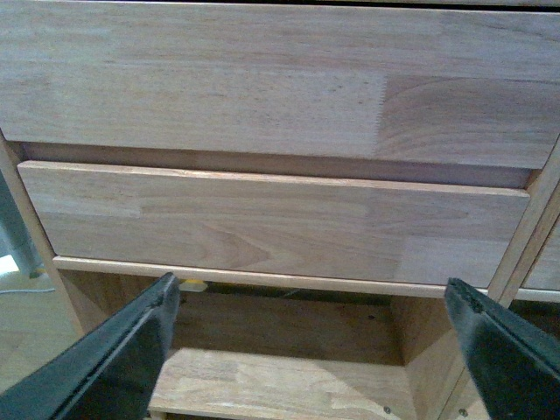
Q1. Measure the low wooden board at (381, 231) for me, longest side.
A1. About 0.544 m.

